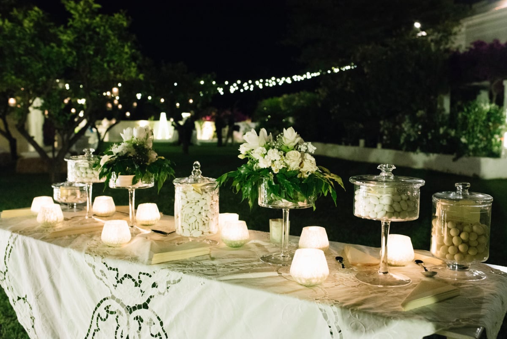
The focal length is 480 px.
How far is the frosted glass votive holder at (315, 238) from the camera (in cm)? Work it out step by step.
Edges: (298, 242), (329, 242)
Physical size across the view ≈ 14.5 cm
Size in the image = 329 − 298 = 31 px
Depth = focal length × physical size ÷ size in the image = 480 × 14.5 ÷ 31 = 224.5 cm
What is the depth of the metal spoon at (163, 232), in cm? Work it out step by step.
Edges: (151, 230), (175, 232)
Physical size across the view ≈ 13.3 cm
Size in the image = √((175 − 151)² + (232 − 230)²) = 24 px
Depth = focal length × physical size ÷ size in the image = 480 × 13.3 ÷ 24 = 266.0 cm
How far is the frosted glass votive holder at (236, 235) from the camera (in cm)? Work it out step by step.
Edges: (220, 233), (249, 233)
Physical size across the view ≈ 14.1 cm
Size in the image = 249 − 220 = 29 px
Depth = focal length × physical size ÷ size in the image = 480 × 14.1 ÷ 29 = 233.4 cm
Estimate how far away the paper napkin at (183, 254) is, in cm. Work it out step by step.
Edges: (150, 259), (210, 248)
Physical size across the view ≈ 28.2 cm
Size in the image = √((210 − 150)² + (259 − 248)²) = 61 px
Depth = focal length × physical size ÷ size in the image = 480 × 28.2 ÷ 61 = 221.9 cm
